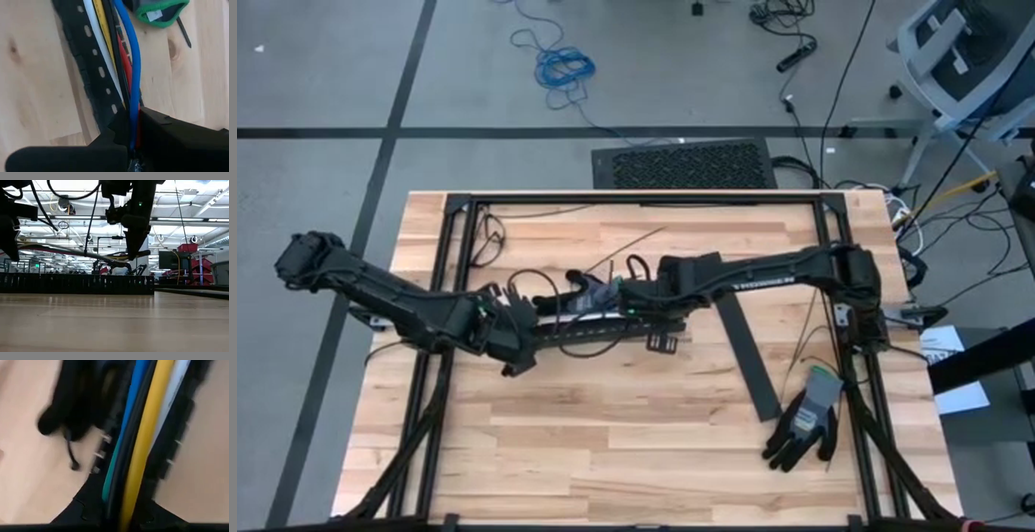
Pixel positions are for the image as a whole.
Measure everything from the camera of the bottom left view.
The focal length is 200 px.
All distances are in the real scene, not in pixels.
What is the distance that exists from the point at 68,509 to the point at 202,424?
15.1 centimetres

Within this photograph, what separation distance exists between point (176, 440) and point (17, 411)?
0.530 feet

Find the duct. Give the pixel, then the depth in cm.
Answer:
[179,433], 18.0 cm

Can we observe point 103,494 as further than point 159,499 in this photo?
No

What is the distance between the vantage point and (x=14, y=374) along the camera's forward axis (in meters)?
0.205

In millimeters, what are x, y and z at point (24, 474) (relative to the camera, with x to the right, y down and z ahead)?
(-94, 31, 197)

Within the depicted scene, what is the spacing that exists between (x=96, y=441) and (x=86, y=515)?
0.433 feet

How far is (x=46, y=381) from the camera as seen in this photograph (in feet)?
0.654

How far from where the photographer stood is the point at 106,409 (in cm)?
17.7

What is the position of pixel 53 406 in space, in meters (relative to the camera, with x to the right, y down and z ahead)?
(-0.052, -0.034, 0.166)

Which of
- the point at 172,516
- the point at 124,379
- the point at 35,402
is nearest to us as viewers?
the point at 172,516

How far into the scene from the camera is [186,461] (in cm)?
17.9

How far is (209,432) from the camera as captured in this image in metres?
0.178

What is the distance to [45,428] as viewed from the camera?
17.8 centimetres

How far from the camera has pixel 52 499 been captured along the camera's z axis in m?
0.192

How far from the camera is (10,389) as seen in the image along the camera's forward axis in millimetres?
204

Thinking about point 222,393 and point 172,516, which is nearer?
point 172,516

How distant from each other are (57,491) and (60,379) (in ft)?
0.348
